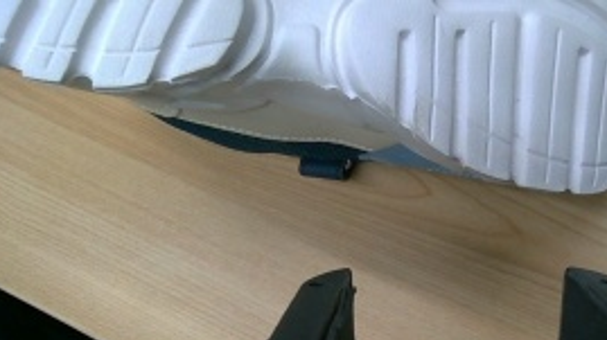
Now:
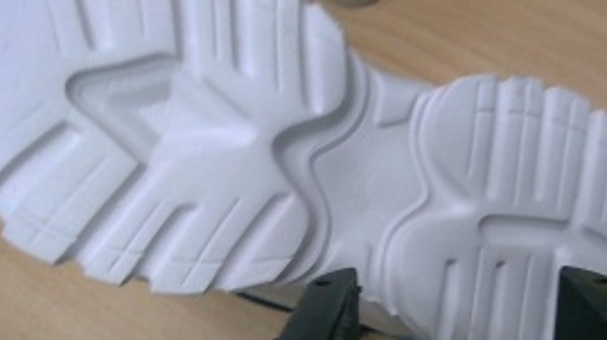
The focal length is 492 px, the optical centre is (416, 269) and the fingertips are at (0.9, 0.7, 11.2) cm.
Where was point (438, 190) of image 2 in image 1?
out of view
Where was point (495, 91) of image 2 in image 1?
out of view
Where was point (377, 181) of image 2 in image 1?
out of view
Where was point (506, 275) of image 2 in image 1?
[468, 44]
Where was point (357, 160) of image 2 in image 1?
out of view
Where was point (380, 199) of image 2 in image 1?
out of view
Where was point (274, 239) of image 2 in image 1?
[209, 20]
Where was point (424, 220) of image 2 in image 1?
out of view
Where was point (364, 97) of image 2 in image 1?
out of view
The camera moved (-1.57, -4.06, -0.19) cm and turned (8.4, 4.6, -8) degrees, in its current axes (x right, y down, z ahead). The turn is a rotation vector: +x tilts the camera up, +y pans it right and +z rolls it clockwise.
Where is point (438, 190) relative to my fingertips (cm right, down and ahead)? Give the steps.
In image 1: out of view, so can't triangulate
Depth by eye ≈ 14.0 cm
Right of the camera = (x - centre x) · depth / focal length = (438 - 416) · 14.0 / 492 = 0.6 cm
Down from the camera = (y - centre y) · depth / focal length = (190 - 269) · 14.0 / 492 = -2.2 cm
From the fingertips = (right, down, depth) - fingertips = (0.6, -2.2, 14.0) - (0.9, 0.7, 11.2) = (-0.3, -2.9, 2.8) cm
Between the fingers? no
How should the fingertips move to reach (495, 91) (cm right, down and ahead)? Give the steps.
In image 1: out of view, so can't triangulate
Depth by eye ≈ 14.2 cm
Right of the camera = (x - centre x) · depth / focal length = (495 - 416) · 14.2 / 492 = 2.3 cm
Down from the camera = (y - centre y) · depth / focal length = (91 - 269) · 14.2 / 492 = -5.1 cm
From the fingertips = (right, down, depth) - fingertips = (2.3, -5.1, 14.2) - (0.9, 0.7, 11.2) = (1.4, -5.8, 3.0) cm
Between the fingers? no
